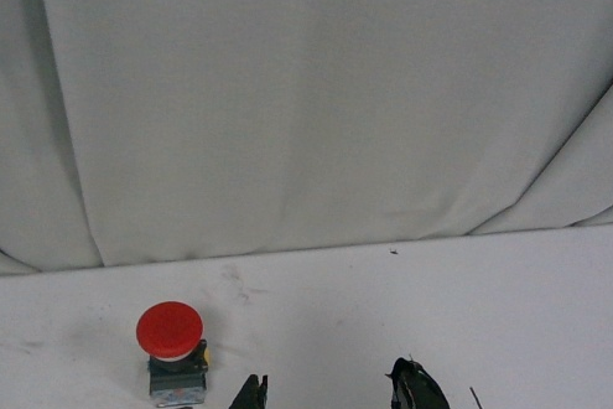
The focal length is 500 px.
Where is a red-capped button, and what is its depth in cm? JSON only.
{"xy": [170, 329], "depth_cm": 28.7}
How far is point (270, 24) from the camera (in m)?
0.249
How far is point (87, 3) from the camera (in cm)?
21.9
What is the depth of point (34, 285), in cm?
39.3
